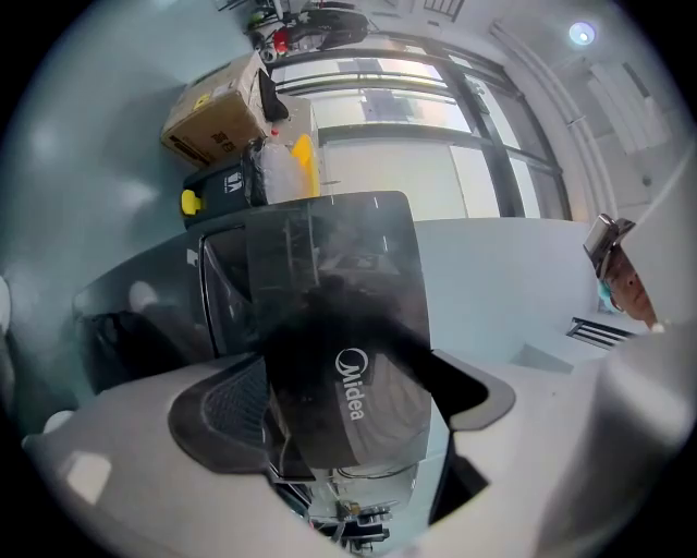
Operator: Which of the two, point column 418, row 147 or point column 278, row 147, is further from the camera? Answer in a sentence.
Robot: Of the two, point column 418, row 147 and point column 278, row 147, the farther is point column 418, row 147.
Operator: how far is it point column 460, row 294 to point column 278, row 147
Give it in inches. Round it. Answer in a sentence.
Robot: Measured in 3D, the distance from point column 460, row 294 to point column 278, row 147 is 50 in.
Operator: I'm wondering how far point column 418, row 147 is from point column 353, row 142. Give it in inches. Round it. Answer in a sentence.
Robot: Going straight from point column 353, row 142 to point column 418, row 147 covers 24 in.
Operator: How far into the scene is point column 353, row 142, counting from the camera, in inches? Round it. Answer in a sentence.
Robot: The distance from the camera to point column 353, row 142 is 48 in.
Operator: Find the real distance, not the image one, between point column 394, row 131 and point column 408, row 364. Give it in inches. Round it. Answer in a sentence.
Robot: From point column 394, row 131 to point column 408, row 364 it is 71 in.
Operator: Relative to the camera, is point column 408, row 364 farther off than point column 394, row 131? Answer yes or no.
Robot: No
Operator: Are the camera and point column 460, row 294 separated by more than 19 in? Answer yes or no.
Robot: Yes
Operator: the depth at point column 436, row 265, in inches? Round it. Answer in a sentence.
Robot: Point column 436, row 265 is at a depth of 37 in.
